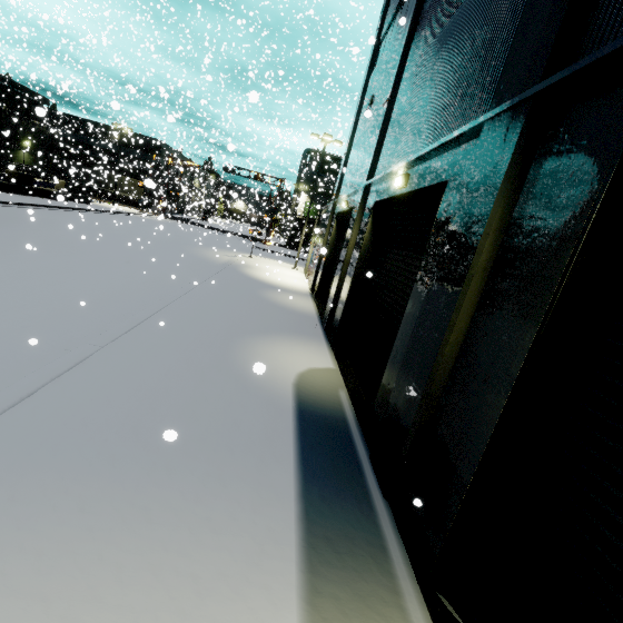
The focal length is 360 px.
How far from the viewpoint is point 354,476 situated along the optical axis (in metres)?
4.90

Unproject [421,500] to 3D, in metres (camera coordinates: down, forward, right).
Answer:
(2.24, 4.13, 1.30)

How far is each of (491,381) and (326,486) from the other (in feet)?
8.18

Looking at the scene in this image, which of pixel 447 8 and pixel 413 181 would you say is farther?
pixel 447 8

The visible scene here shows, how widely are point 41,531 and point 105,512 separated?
19.7 inches

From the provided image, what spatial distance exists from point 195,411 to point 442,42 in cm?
878

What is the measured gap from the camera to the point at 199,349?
7905mm

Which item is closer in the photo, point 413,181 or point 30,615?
point 30,615

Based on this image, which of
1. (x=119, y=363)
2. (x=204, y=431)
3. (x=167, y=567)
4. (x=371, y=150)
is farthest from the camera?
(x=371, y=150)

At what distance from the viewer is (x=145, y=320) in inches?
346

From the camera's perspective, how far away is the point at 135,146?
57013 millimetres

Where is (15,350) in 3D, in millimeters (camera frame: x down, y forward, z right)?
(723, 6333, -5369)

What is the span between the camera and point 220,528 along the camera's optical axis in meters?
3.51

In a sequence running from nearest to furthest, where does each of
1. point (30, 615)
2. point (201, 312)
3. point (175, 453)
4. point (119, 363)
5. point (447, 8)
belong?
1. point (30, 615)
2. point (175, 453)
3. point (119, 363)
4. point (447, 8)
5. point (201, 312)

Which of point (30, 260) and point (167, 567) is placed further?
point (30, 260)

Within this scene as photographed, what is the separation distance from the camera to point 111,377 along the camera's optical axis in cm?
580

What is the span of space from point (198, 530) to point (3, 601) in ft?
4.87

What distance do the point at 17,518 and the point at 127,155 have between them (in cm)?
6588

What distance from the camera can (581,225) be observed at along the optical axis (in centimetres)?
290

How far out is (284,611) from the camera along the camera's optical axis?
9.49 ft

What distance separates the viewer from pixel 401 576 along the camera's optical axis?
3.52 metres

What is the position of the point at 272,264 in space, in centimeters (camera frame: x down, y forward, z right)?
(-371, 2846, -315)

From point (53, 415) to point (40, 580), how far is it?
237 centimetres
